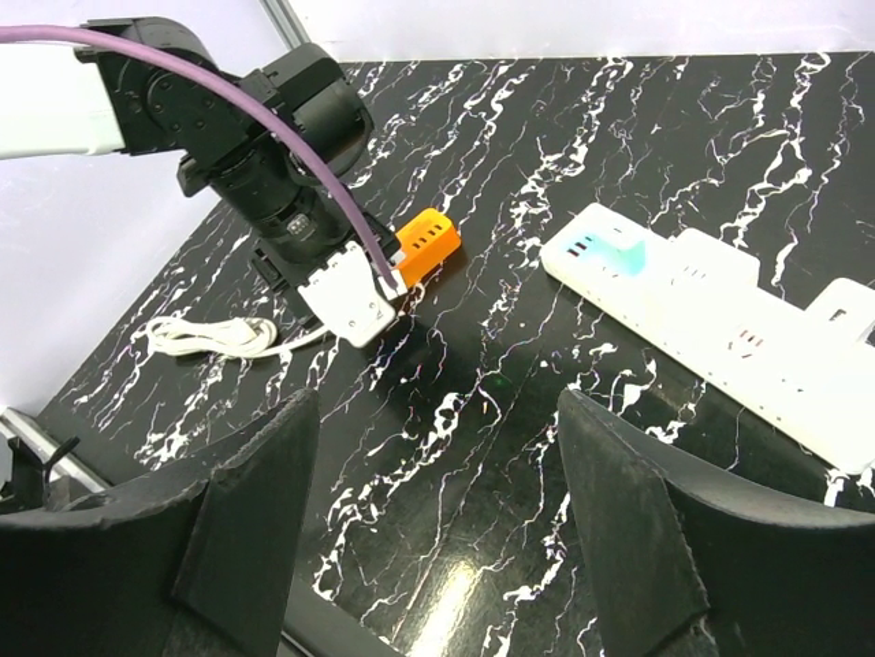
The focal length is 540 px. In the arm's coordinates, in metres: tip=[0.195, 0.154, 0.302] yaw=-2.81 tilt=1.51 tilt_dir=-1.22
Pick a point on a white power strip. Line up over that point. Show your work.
White power strip: pixel (797, 366)
Going straight down, the gripper lands at: (588, 595)
Offset right in the picture ≈ 0.167 m
Offset up in the picture ≈ 0.123 m
Picture right, in the arm's axes = (cos(yaw), sin(yaw)) = (cos(-2.81), sin(-2.81)) = (-0.946, -0.326)
Picture up, in the arm's axes = (-sin(yaw), cos(yaw)) = (0.326, -0.946)
Move = offset right · picture right + offset up · picture up = 0.167 · (-0.946, -0.326) + 0.123 · (0.326, -0.946) = (-0.118, -0.171) m
New position = tip + move = (0.195, 0.154) + (-0.118, -0.171) = (0.077, -0.017) m
Distance to move = √((-0.118)² + (-0.171)²) = 0.208 m
Lined up before moving (within 0.02 m)? 0.208 ≥ 0.02, so no
